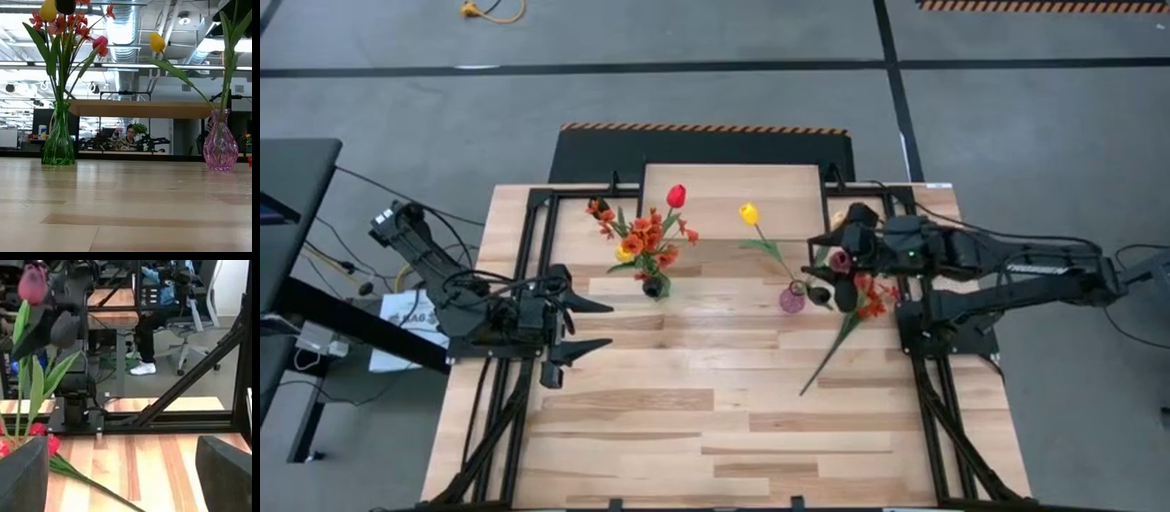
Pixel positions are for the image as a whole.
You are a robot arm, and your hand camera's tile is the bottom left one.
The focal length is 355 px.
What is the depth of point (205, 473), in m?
0.099
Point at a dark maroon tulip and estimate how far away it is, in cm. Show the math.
Position in the image: (33, 281)
Opposite edges: (29, 301), (40, 262)
Size in pixels = √((40 - 29)² + (301 - 262)²) = 41 px
True size ≈ 5.0 cm
Distance = focal length · true size / size in pixels = 355 · 5.0 / 41 = 43.3 cm
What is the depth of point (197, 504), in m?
0.573
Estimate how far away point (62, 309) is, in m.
0.453
